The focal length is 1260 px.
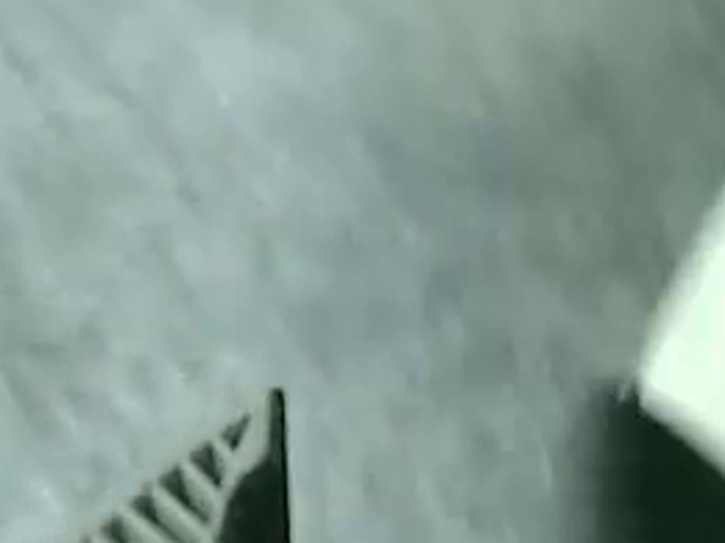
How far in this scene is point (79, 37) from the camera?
16.0cm

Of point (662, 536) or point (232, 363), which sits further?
point (232, 363)

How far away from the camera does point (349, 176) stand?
16.3 cm

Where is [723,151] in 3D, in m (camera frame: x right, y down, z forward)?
(0.048, -0.016, 0.164)

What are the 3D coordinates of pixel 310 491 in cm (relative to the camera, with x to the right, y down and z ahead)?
(-0.7, 2.9, 16.7)

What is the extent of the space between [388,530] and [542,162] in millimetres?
53

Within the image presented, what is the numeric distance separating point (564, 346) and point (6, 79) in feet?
0.261

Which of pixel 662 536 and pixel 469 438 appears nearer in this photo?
pixel 662 536

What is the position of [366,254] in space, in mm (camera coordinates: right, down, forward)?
(1, -2, 164)

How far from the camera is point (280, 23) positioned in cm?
16.0

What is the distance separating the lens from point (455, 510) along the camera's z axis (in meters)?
0.168

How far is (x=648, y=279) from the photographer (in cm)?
16.5

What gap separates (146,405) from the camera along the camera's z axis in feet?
0.543

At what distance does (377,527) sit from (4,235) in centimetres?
6.1

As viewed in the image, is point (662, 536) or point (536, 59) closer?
point (662, 536)

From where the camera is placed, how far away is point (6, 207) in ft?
0.532

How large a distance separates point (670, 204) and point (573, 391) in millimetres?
28

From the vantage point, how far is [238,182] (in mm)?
163

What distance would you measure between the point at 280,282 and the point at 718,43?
0.065 metres

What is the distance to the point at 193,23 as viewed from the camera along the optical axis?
16.0cm

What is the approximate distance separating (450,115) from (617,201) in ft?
0.082
